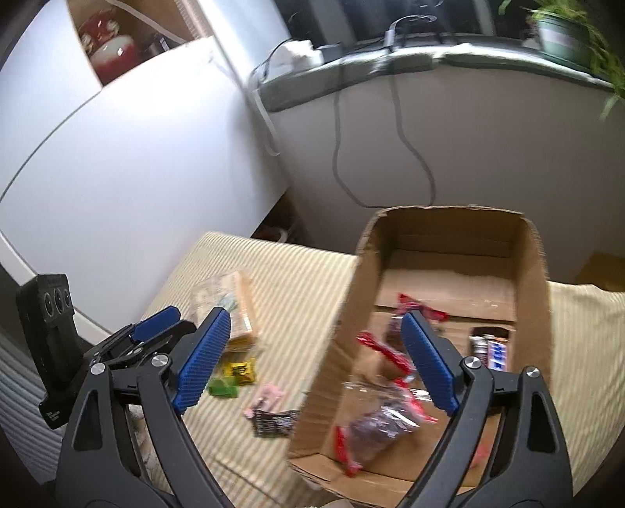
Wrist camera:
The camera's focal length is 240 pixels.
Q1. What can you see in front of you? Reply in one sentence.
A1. An open cardboard box holding several packaged items sits on a striped cloth, with a few small wrapped items lying beside it and a potted plant on the windowsill behind.

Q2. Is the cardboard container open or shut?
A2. Open at the top

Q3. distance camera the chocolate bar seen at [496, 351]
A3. approximately 0.142 meters

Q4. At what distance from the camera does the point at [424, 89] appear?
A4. approximately 0.331 meters

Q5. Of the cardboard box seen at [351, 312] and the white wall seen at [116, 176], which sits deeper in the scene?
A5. the white wall

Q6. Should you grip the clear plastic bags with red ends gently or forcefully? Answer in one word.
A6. Gently

